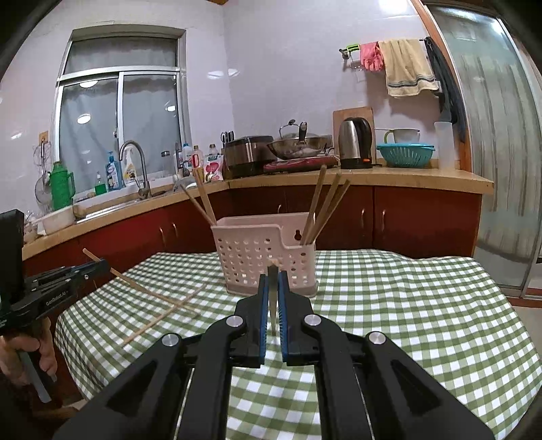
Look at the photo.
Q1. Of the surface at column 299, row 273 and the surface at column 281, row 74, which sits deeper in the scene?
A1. Looks like the surface at column 281, row 74.

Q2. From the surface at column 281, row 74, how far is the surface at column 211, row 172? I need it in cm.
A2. Estimated: 88.4cm.

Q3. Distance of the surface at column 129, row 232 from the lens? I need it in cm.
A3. It's about 68.9cm away.

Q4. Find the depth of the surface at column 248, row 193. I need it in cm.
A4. It's 97.8cm away.

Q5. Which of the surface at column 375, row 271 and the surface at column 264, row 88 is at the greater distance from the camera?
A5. I think the surface at column 264, row 88.

